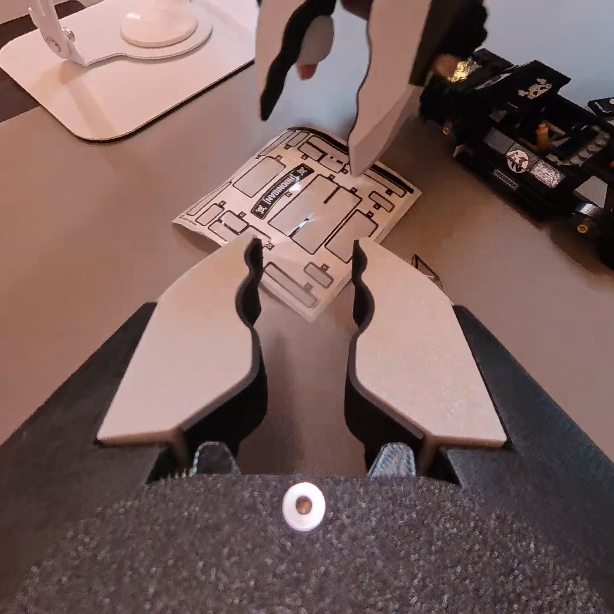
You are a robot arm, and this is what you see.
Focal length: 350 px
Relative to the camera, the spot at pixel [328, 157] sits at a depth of 21.0 centimeters.
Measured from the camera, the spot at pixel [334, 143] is 21.4 centimeters away.
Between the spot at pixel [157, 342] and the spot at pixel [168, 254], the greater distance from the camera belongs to the spot at pixel [168, 254].
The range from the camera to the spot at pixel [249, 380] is 7.4 centimeters.
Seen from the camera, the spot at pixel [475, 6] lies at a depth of 13.4 centimeters.
